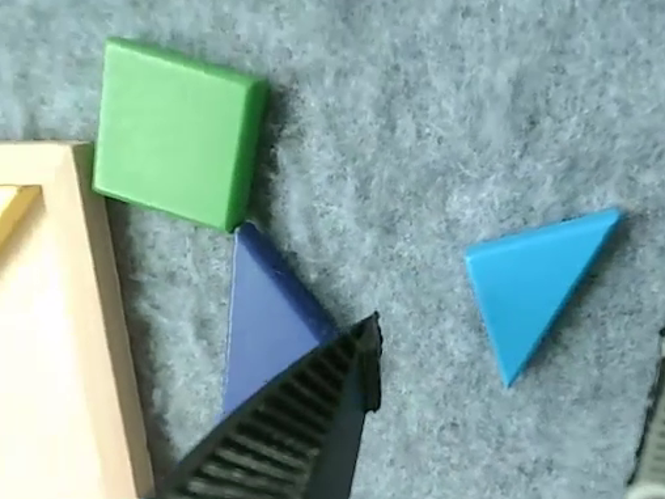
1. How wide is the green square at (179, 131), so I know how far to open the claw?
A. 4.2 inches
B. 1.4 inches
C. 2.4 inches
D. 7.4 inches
B
